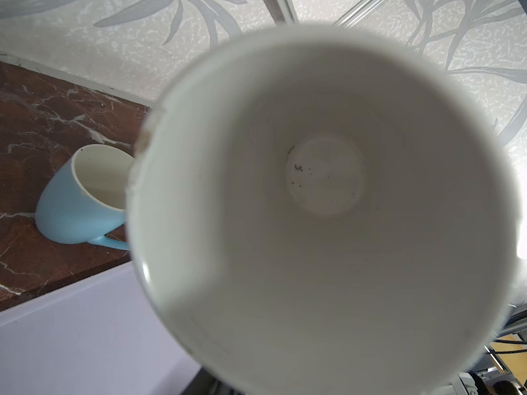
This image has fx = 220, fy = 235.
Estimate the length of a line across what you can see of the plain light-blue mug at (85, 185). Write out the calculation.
Real span ~ 11.2 cm
Opposite edges: (80, 243), (90, 144)
Apparent span = sqrt((90 - 80)**2 + (243 - 144)**2) = 100 px
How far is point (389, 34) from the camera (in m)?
0.711
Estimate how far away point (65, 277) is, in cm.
25.5
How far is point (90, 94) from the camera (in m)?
0.401
